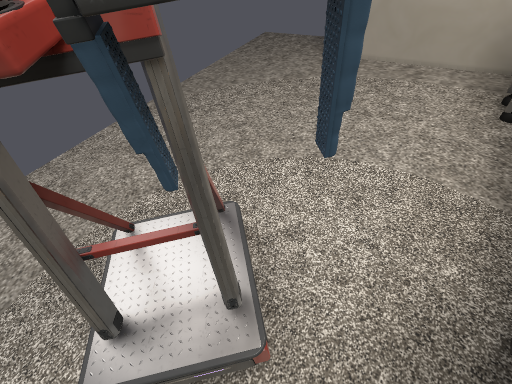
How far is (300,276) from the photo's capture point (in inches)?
41.55

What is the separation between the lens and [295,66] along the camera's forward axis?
8.136 ft

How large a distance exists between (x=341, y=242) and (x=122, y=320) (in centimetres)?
87.6

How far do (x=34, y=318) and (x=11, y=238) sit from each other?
56.6 centimetres

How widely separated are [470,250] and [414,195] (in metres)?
0.325

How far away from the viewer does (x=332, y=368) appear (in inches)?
32.86

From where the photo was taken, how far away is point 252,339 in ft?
2.444

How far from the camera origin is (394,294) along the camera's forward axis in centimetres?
96.8

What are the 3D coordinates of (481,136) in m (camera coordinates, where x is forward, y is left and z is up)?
(1.513, -1.312, 0.323)

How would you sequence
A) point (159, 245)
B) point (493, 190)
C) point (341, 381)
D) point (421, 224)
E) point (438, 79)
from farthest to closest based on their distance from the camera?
point (438, 79) → point (493, 190) → point (421, 224) → point (159, 245) → point (341, 381)

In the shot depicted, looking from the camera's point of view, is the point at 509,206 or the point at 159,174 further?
the point at 509,206

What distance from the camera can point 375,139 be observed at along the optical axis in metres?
1.601

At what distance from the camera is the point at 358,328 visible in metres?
0.904

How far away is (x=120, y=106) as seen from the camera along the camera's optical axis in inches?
6.24

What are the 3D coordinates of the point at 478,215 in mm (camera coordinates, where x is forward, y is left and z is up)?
(1158, -990, -105)

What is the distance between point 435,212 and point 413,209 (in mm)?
90

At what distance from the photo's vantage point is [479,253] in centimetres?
103.9

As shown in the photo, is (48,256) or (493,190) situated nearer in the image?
(48,256)

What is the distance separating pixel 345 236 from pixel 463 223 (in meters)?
0.514

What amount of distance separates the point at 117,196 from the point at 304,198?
1.062 m

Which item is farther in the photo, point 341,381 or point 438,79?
point 438,79

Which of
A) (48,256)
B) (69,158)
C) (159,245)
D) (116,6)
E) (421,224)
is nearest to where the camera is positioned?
(116,6)

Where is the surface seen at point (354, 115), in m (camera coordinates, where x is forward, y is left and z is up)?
(1.805, -0.683, 0.531)
